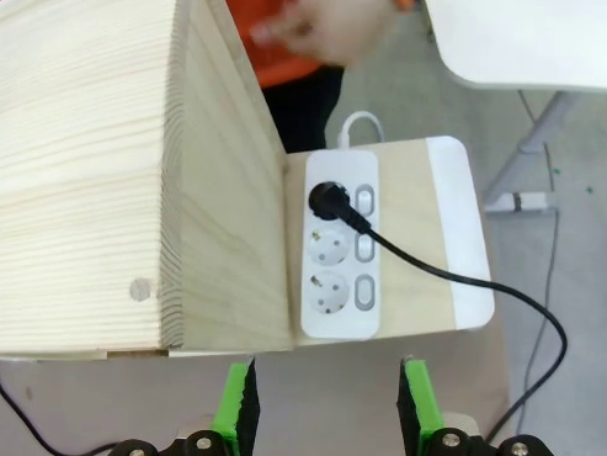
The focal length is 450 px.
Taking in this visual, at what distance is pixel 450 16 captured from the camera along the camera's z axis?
57.3 cm

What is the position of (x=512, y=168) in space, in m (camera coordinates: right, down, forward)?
(0.535, -0.161, 1.056)

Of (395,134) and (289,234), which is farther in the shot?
(395,134)

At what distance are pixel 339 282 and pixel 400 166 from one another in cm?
14.5

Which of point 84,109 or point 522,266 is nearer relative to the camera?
point 84,109

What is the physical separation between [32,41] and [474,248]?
1.312 ft

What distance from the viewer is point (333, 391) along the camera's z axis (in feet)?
1.464

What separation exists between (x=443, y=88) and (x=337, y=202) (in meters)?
1.364

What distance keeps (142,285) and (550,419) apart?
1.440 metres

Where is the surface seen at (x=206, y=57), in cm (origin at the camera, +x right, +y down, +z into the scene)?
(-4.8, -8.5, 20.8)

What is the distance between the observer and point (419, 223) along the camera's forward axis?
0.430 meters

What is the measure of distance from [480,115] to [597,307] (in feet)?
2.611

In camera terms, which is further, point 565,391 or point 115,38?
point 565,391

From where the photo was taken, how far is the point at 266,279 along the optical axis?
0.319 m

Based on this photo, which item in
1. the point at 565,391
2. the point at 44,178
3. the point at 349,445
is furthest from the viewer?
the point at 565,391

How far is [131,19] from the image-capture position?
0.176m

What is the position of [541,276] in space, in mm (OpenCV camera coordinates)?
(769, 147, 1298)

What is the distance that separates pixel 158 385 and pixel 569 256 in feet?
4.403

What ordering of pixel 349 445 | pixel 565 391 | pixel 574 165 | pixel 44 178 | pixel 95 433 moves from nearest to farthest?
1. pixel 44 178
2. pixel 349 445
3. pixel 95 433
4. pixel 565 391
5. pixel 574 165

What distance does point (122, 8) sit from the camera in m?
0.179

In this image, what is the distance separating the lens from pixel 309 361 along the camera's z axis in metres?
0.457

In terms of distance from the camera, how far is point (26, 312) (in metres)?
0.146

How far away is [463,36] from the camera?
56.2 centimetres
